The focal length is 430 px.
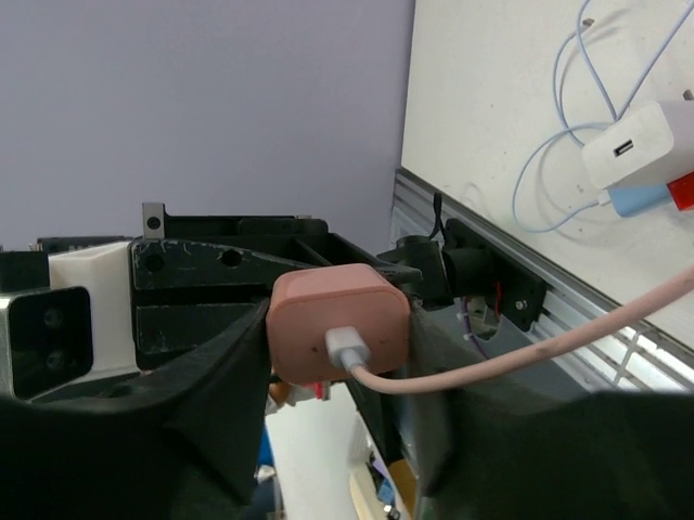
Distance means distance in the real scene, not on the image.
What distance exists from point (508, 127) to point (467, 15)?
0.167 meters

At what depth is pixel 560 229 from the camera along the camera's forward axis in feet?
1.452

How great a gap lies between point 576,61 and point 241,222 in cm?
36.3

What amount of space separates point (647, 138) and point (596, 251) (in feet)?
0.656

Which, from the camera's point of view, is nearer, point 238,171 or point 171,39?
point 171,39

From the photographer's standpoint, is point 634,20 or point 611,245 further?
point 611,245

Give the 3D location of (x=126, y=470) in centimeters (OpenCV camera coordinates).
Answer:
(-3.1, 2.9, 5.7)

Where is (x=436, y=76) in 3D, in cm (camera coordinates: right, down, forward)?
(12.0, -26.9, 62.9)

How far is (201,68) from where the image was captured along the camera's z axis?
0.611 metres

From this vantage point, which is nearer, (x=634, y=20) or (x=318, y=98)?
(x=634, y=20)

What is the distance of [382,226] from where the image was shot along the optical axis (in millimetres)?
834

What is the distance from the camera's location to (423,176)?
70.8 centimetres

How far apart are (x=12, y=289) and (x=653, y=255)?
0.426 m

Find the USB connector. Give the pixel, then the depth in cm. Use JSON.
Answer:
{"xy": [345, 349], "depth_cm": 11.7}

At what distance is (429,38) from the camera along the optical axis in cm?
63.2

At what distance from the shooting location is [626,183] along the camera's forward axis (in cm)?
25.5

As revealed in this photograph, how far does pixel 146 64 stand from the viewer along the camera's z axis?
1.922ft

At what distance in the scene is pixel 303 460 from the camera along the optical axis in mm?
2237
